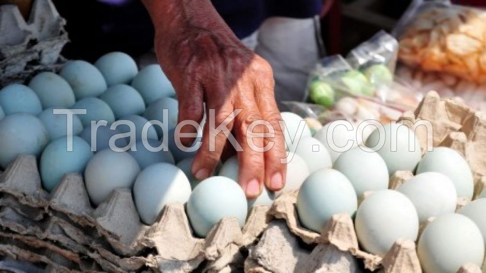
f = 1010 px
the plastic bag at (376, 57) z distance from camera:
50.6 inches.
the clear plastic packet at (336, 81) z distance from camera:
48.9 inches.
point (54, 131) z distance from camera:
34.8 inches.
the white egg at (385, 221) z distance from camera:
30.2 inches.
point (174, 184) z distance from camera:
32.1 inches.
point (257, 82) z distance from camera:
34.0 inches.
